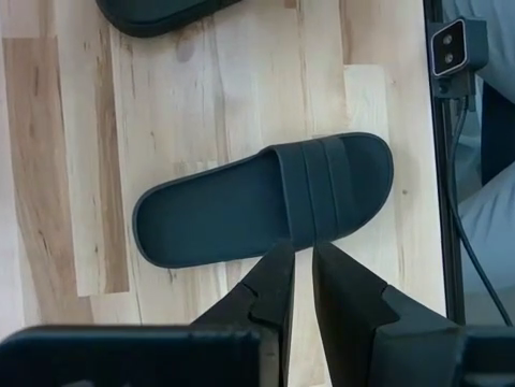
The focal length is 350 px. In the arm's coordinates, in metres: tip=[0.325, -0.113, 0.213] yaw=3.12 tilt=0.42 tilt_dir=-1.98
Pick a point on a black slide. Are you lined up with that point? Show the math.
Black slide: at (299, 194)
Going straight down, the gripper lands at: (251, 227)
Error right in the image ≈ 0.036 m
Error up in the image ≈ 0.029 m
Image right, in the arm's axes = (cos(yaw), sin(yaw)) = (cos(3.12), sin(3.12)) = (-1.000, 0.022)
Image up, in the arm's axes = (-sin(yaw), cos(yaw)) = (-0.022, -1.000)
Move = error right × image right + error up × image up = 0.036 × (-1.000, 0.022) + 0.029 × (-0.022, -1.000) = (-0.037, -0.028) m
New position = tip + move = (0.325, -0.113) + (-0.037, -0.028) = (0.288, -0.141) m
Length of the move = √((-0.037)² + (-0.028)²) = 0.046 m
Lined up (within 0.02 m)? 0.046 ≥ 0.02, so no
